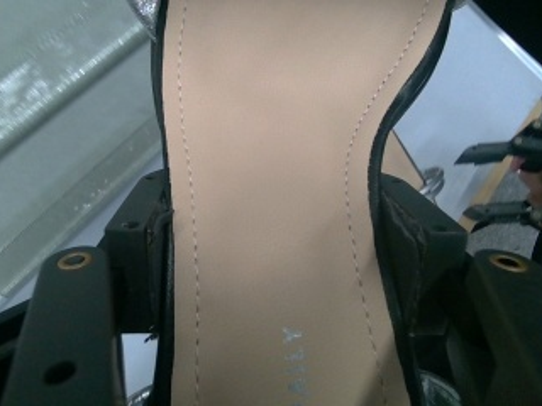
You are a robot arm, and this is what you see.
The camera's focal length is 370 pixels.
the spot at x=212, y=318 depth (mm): 79
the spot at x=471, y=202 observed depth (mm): 432
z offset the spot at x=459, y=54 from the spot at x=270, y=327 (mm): 390
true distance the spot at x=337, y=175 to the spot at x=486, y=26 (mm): 535
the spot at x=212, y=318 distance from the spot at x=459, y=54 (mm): 507
